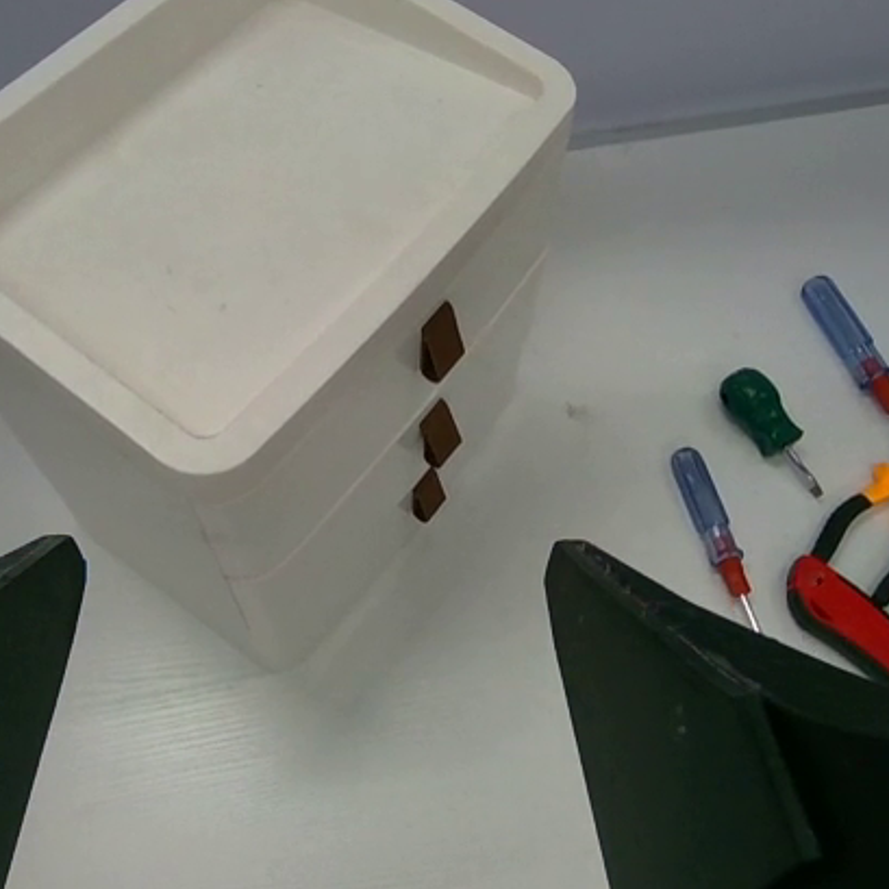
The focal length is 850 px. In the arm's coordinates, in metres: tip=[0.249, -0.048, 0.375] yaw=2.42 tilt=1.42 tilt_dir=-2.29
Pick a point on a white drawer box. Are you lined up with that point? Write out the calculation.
White drawer box: pixel (185, 248)
Spot straight below the gripper: (364, 833)
Offset right in the image ≈ -0.067 m
Offset up in the image ≈ 0.199 m
Image right, in the arm's axes = (cos(yaw), sin(yaw)) = (cos(2.42), sin(2.42)) = (-0.751, 0.661)
Image up, in the arm's axes = (-sin(yaw), cos(yaw)) = (-0.661, -0.751)
Move = offset right × image right + offset up × image up = -0.067 × (-0.751, 0.661) + 0.199 × (-0.661, -0.751) = (-0.081, -0.194) m
Goal = tip + move = (0.249, -0.048) + (-0.081, -0.194) = (0.168, -0.242) m
Distance to move = √((-0.081)² + (-0.194)²) = 0.210 m
Lined up (within 0.02 m)? 0.210 ≥ 0.02, so no
